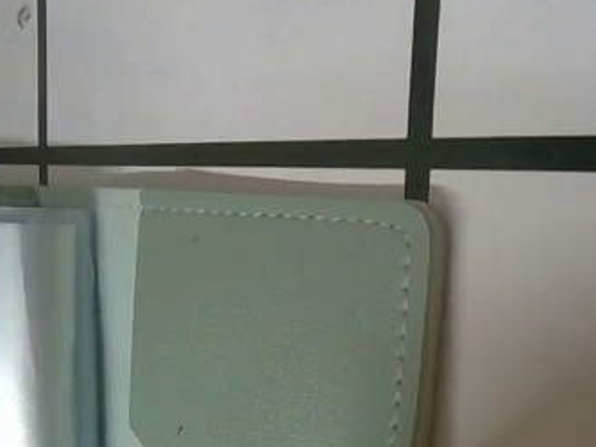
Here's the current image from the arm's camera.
Prompt: Please verify whether the lens is less than 0.2 meters from the spot at (448,319). Answer yes or no.
Response: Yes.

Prompt: Depth to the spot at (43,231), please.
Response: The distance from the camera to the spot at (43,231) is 0.131 meters.

Prompt: Depth of the spot at (319,8) minus depth of the spot at (577,54)?
Response: Relative to the spot at (577,54), the spot at (319,8) is further back by 0.027 meters.

Prompt: i need the depth for the spot at (119,235)
Response: The spot at (119,235) appears at a camera distance of 0.131 meters.

Prompt: Could you estimate how far the spot at (206,351) is from the camera?
Response: Measured from the camera, the spot at (206,351) is 0.114 meters away.

Prompt: how far the spot at (206,351) from the spot at (119,235)
Response: The direct distance between the spot at (206,351) and the spot at (119,235) works out to 0.030 meters.

Prompt: Find the depth of the spot at (500,0).
Response: Seen from the camera, the spot at (500,0) lies at a depth of 0.084 meters.

Prompt: Now find how far the spot at (577,54) is from the spot at (500,0).
Response: The estimated distance from the spot at (577,54) to the spot at (500,0) is 0.012 meters.

